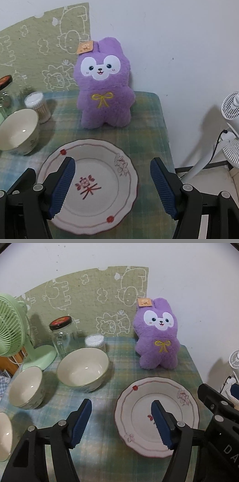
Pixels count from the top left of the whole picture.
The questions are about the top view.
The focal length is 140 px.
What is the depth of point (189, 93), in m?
0.428
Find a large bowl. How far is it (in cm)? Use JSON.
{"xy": [16, 131], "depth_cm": 29.3}
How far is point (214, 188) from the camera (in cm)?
78.8
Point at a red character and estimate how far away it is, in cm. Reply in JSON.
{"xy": [94, 186], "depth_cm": 23.0}
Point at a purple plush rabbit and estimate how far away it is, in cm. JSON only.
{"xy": [104, 86], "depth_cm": 28.5}
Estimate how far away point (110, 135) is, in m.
0.315
